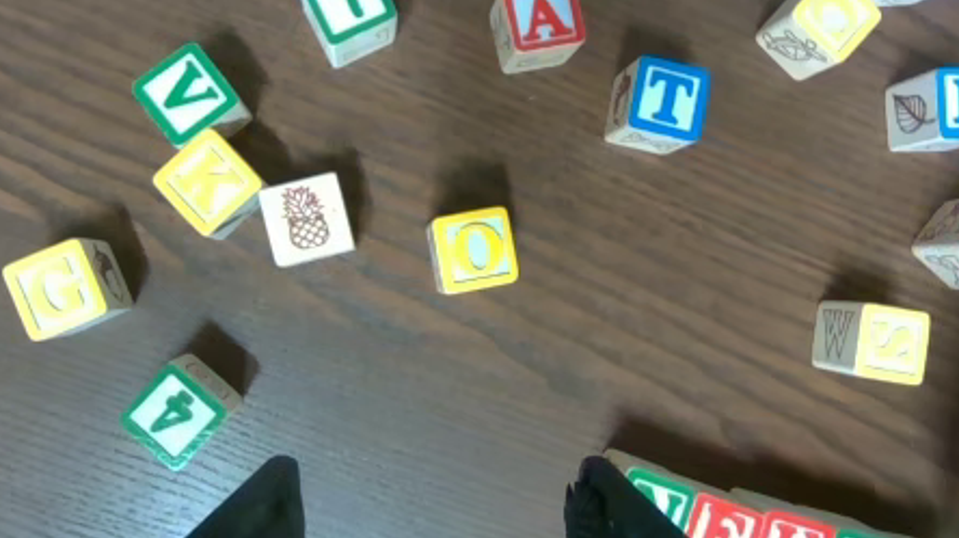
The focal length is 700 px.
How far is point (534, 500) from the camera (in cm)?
29.9
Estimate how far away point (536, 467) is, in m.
0.299
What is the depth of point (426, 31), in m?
0.304
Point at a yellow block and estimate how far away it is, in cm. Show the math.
Pixel: (893, 338)
Edges: (887, 382), (898, 309)
Size in the image = √((898 - 887)² + (382 - 309)²) = 74 px
Physical size ≈ 3.0 cm
Depth = focal length · physical size / size in the image = 700 · 3.0 / 74 = 28.4 cm
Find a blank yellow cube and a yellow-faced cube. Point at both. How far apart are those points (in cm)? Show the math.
Blank yellow cube: at (206, 180), depth ≈ 26.3 cm
Yellow-faced cube: at (471, 236), depth ≈ 27.1 cm
Offset across the image ≈ 10.2 cm
Depth offset = 27.1 - 26.3 = 0.8 cm
Straight-line distance = √(offset across the image² + depth offset²) = √(10.2² + 0.8²) = 10.2 cm
